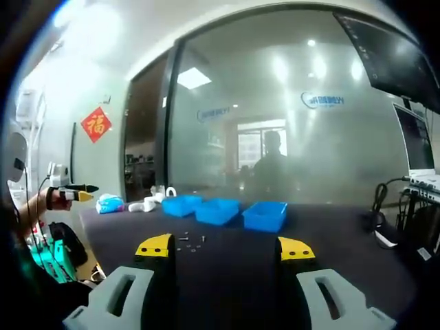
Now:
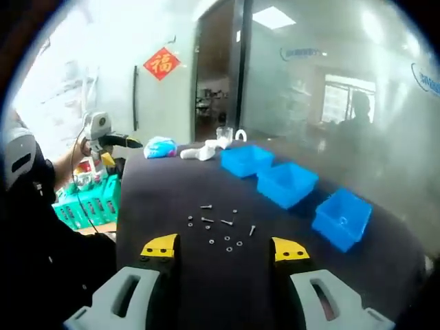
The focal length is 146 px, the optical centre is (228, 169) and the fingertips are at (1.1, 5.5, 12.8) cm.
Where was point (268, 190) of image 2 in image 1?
[205, 217]
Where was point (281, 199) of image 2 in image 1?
[217, 220]
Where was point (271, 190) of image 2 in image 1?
[208, 216]
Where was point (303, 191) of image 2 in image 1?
[232, 211]
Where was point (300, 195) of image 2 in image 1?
[230, 214]
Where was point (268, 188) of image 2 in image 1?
[205, 216]
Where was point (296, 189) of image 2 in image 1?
[225, 208]
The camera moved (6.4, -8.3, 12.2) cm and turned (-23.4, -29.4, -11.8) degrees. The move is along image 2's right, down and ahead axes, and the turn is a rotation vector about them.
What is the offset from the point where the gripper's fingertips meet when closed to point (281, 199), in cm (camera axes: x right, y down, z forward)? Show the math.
In image 1: (217, 220)
Lens distortion: small
Without the rotation = (217, 220) rotated by (23.4, 29.4, 11.8) degrees = (291, 164)
Parallax in y = 164 − 199 = -35 px
Pixels from centre = 164 − 169 = -5 px
Depth = (focal length × move down − pixels from centre × move ahead) ÷ parallax = (146 × (-8.3) − (-5) × 12.2) ÷ (-35) = (-1211.8 − (-61)) ÷ (-35) = -1150.8 ÷ (-35) = 32.9 cm
Right of the camera ≈ 12.8 cm
Down from the camera ≈ 7.2 cm
From the fingertips = (right, down, depth) − fingertips = (12.8, 7.2, 32.9) − (1.1, 5.5, 12.8) = (11.7, 1.7, 20.1) cm
If I closed now, would that point be between the fingertips? no
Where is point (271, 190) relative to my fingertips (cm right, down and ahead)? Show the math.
In image 1: (208, 216)
Lens distortion: small
Without the rotation = (208, 216) rotated by (23.4, 29.4, 11.8) degrees = (282, 158)
Parallax in y = 158 − 190 = -32 px
Pixels from centre = 158 − 169 = -11 px
Depth = (focal length × move down − pixels from centre × move ahead) ÷ parallax = (146 × (-8.3) − (-11) × 12.2) ÷ (-32) = (-1211.8 − (-134.2)) ÷ (-32) = -1077.6 ÷ (-32) = 33.7 cm
Right of the camera ≈ 10.5 cm
Down from the camera ≈ 4.9 cm
From the fingertips = (right, down, depth) − fingertips = (10.5, 4.9, 33.7) − (1.1, 5.5, 12.8) = (9.4, -0.6, 20.9) cm
If I closed now, would that point be between the fingertips? no
